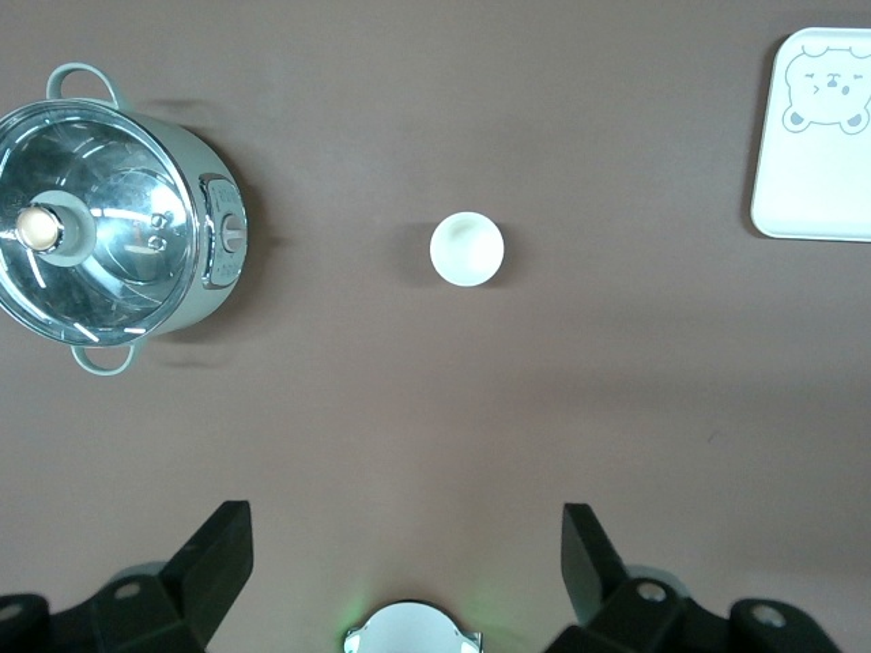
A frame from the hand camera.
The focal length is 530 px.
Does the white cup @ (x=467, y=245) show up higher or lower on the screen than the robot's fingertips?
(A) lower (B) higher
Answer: (B)
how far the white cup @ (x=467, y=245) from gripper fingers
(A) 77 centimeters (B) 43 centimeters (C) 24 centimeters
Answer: (B)
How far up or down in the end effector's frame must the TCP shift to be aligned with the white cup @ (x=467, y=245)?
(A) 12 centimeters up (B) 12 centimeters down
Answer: (A)
